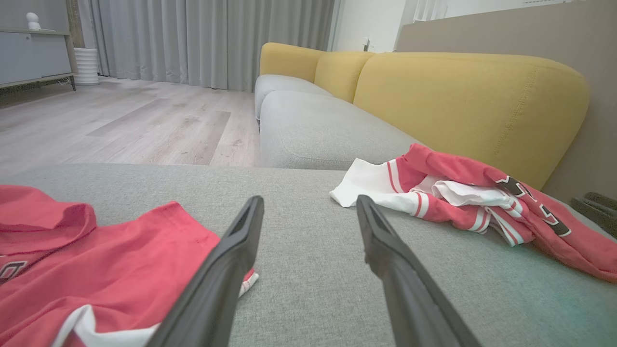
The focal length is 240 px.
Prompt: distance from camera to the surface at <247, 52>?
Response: 315.0 centimeters

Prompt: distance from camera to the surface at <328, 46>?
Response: 321.0 centimeters

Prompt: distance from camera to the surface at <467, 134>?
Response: 72.8 centimeters

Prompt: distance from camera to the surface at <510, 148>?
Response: 64.8 centimeters

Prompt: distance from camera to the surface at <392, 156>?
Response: 65.5 centimeters

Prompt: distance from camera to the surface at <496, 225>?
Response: 29.2 centimeters

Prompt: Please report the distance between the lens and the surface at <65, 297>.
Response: 14.4 centimeters

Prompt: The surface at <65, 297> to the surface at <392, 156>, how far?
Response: 66.1 centimeters

